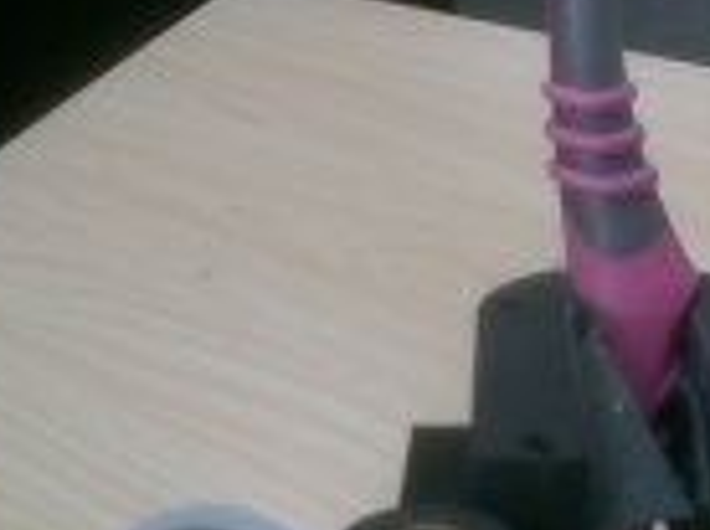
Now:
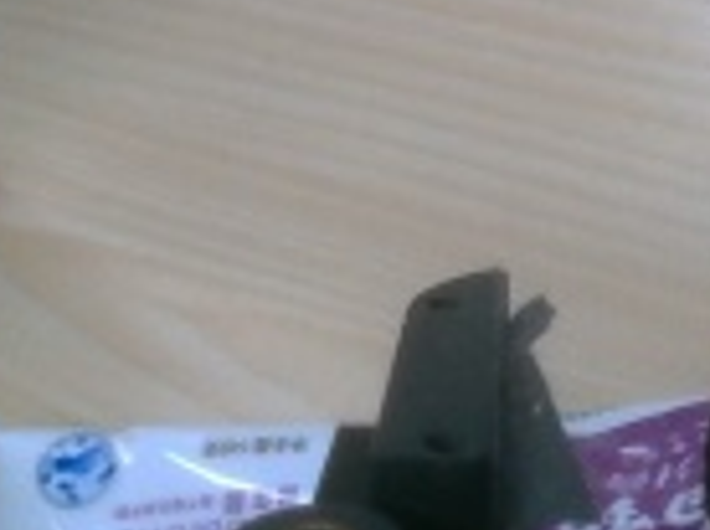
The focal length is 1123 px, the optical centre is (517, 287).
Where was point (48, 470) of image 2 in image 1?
out of view
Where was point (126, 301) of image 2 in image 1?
out of view
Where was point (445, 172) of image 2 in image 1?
out of view
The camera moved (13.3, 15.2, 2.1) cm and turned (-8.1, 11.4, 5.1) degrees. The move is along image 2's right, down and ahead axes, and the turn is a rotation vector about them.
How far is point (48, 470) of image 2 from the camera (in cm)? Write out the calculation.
Match in image 1: out of view, so can't triangulate
Estimated depth ≈ 17.1 cm
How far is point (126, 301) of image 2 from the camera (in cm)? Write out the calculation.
Match in image 1: out of view, so can't triangulate
Estimated depth ≈ 22.0 cm
